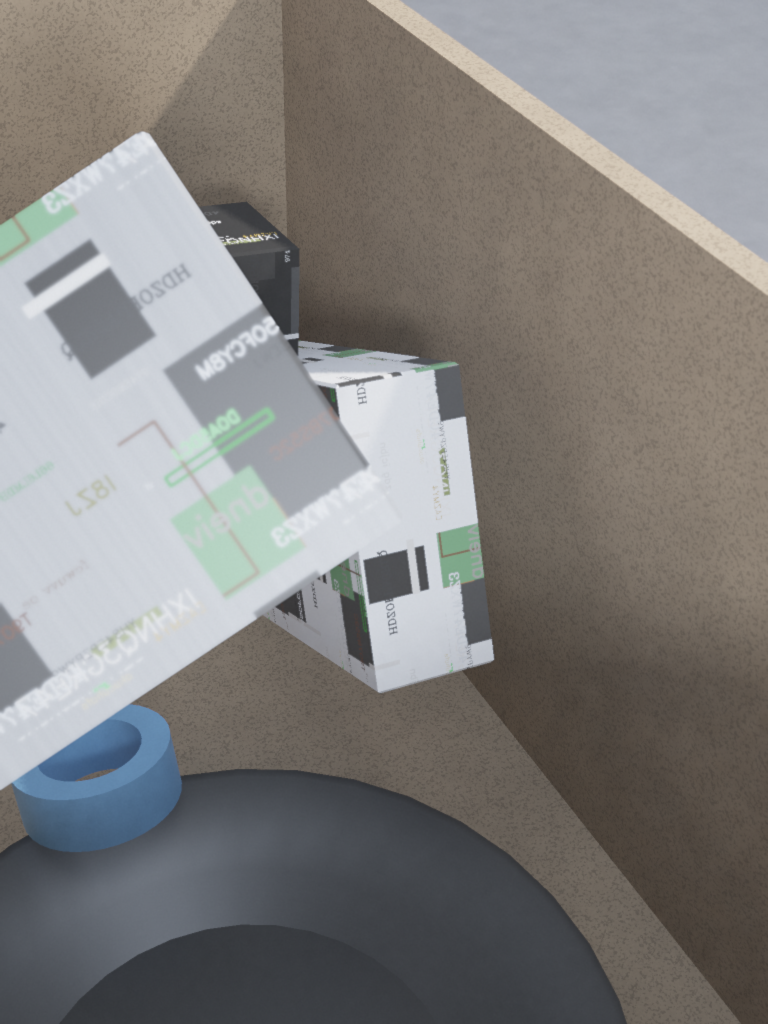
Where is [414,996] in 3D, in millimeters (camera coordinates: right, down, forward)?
(9, 140, 417)

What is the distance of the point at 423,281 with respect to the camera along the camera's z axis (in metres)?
0.454

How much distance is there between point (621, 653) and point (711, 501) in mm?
76

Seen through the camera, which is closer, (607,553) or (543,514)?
(607,553)

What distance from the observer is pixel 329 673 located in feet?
1.698

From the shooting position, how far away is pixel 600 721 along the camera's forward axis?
0.438m

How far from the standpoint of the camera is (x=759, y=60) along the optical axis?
2538 millimetres

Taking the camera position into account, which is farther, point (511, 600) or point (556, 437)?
point (511, 600)

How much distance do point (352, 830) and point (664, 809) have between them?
3.78 inches

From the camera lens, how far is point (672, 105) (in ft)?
7.850

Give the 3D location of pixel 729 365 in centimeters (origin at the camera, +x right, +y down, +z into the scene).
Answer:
(7.9, -3.4, 33.0)

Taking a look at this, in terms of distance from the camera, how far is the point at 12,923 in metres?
0.420

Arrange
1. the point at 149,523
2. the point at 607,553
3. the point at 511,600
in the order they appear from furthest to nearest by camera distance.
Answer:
the point at 511,600 > the point at 607,553 > the point at 149,523

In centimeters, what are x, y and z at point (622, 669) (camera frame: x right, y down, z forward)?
(6.9, 4.6, 41.6)

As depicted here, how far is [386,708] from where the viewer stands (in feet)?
1.659

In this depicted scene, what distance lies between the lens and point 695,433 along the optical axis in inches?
13.76

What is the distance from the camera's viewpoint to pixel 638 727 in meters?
0.418

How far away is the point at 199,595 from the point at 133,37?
310mm

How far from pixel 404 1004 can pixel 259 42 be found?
0.314 metres

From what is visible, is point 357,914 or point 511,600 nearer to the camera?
point 357,914

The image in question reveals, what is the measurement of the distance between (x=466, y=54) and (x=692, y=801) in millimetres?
218

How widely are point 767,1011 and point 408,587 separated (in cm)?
15.7

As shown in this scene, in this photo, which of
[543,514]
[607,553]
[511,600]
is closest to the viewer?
[607,553]
